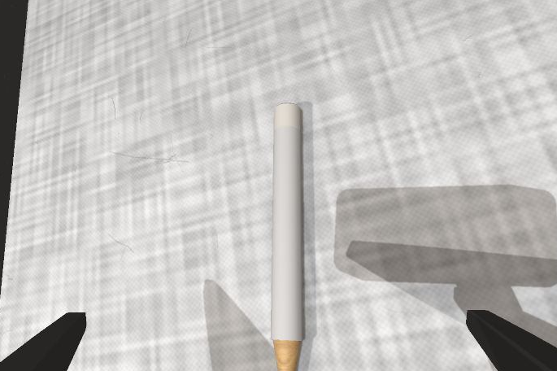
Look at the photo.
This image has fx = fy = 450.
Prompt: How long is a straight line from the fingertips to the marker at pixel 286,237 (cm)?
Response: 8.3 cm.

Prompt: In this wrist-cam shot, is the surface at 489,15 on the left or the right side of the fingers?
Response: Right.

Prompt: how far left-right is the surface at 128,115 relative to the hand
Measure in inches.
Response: Left 3.2 in.

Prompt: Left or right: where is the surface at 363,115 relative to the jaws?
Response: Right.

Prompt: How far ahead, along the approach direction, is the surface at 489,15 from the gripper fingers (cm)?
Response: 11.8 cm.

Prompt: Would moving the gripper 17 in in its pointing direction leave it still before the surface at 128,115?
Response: No.

